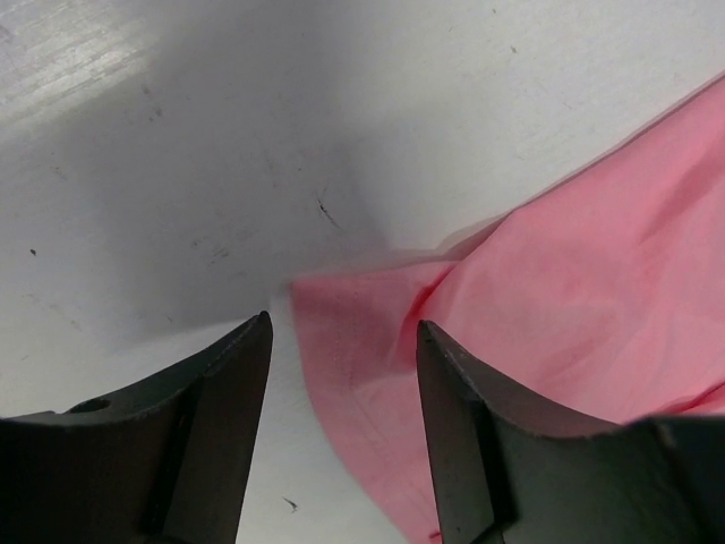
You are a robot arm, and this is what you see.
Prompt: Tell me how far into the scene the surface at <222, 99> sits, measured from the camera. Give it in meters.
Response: 0.124 m

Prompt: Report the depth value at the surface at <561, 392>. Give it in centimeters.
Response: 23.5 cm

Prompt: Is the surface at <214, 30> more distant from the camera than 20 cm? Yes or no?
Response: no

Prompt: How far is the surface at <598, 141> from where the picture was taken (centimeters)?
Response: 17.0 cm

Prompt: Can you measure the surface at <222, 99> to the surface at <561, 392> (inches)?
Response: 8.5 in

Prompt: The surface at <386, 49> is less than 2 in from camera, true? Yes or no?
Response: no

